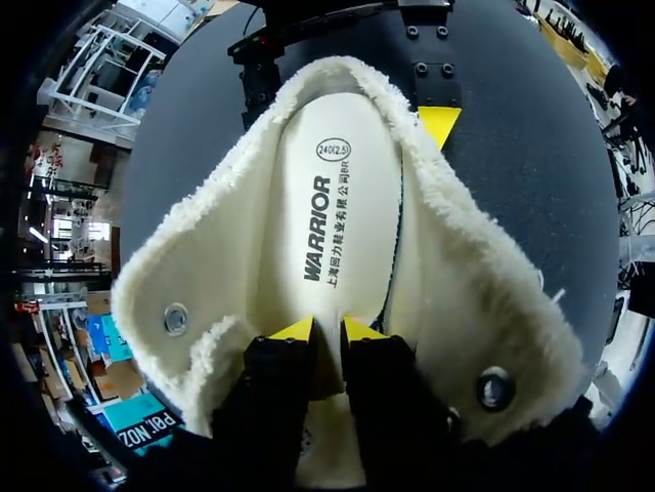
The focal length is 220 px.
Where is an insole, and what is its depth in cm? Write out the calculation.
Pixel: (325, 271)
Edge pixels: (266, 230), (394, 252)
Apparent span = √((394 − 266)² + (252 − 230)²) = 130 px
Physical span ≈ 5.9 cm
Distance from the camera = focal length × physical span / apparent span = 220 × 5.9 / 130 = 10.0 cm
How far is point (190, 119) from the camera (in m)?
0.185
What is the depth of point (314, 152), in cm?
9.2
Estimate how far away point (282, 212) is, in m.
0.097
